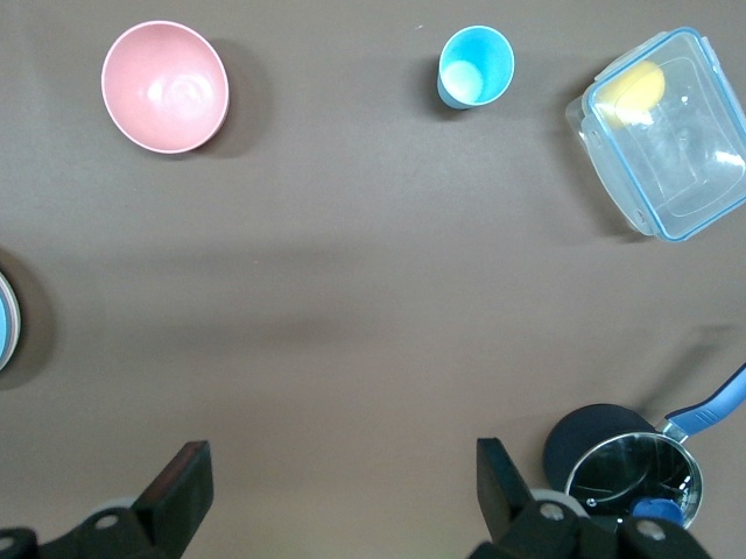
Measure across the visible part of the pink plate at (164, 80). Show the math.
Real size ≈ 13.4 cm
Edge pixels: (101, 87), (227, 87)
Size in pixels = 227 − 101 = 126 px
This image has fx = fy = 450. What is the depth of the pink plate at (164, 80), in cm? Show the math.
Distance from the camera = focal length × real size ÷ size in pixels = 450 × 13.4 ÷ 126 = 47.9 cm
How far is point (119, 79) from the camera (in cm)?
49.6
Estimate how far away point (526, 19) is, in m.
0.525
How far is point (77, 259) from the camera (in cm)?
56.7
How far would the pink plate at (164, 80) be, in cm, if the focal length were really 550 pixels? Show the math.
Distance from the camera = focal length × real size ÷ size in pixels = 550 × 13.4 ÷ 126 = 58.5 cm
